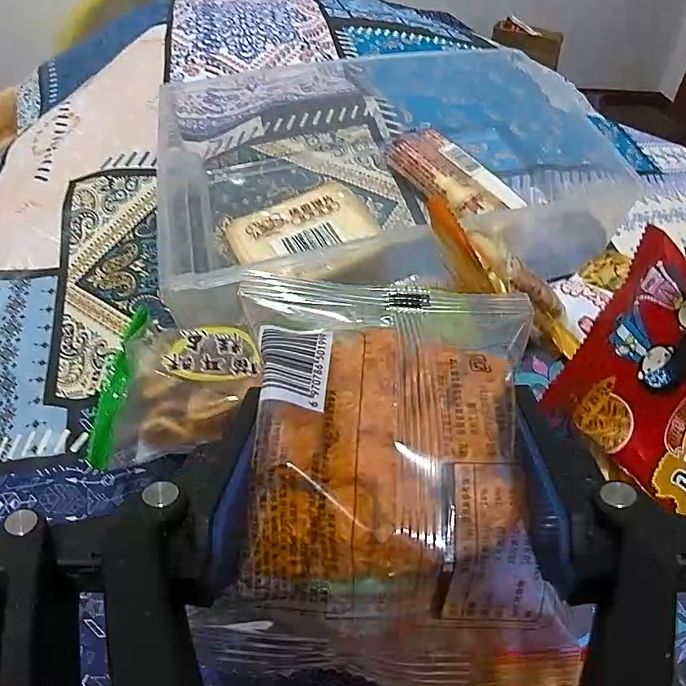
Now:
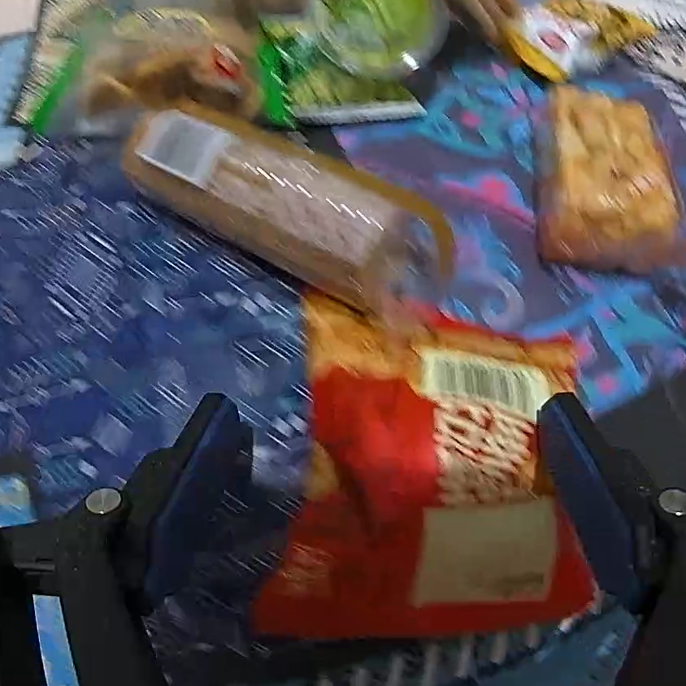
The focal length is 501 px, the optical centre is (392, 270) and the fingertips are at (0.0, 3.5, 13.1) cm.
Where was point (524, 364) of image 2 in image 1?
out of view
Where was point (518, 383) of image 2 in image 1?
out of view
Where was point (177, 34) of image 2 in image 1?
[224, 363]
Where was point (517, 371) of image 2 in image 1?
out of view
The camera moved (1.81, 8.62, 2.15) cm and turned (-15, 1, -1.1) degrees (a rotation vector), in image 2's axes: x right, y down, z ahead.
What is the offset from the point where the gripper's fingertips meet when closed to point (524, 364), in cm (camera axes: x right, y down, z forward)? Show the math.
Match in image 1: out of view, so can't triangulate
Depth by eye ≈ 13.5 cm
Right of the camera ≈ 3.7 cm
Down from the camera ≈ 2.6 cm
Offset = (right, down, depth) - fingertips = (3.7, 2.6, 13.5) - (0.0, 3.5, 13.1) = (3.7, -0.9, 0.4) cm
Is that point where the fingertips would close? maybe
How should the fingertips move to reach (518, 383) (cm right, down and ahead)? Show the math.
Match in image 1: out of view, so can't triangulate
Depth by eye ≈ 12.6 cm
Right of the camera ≈ 3.3 cm
Down from the camera ≈ 3.0 cm
Offset = (right, down, depth) - fingertips = (3.3, 3.0, 12.6) - (0.0, 3.5, 13.1) = (3.3, -0.5, -0.5) cm
Is that point where the fingertips would close? maybe
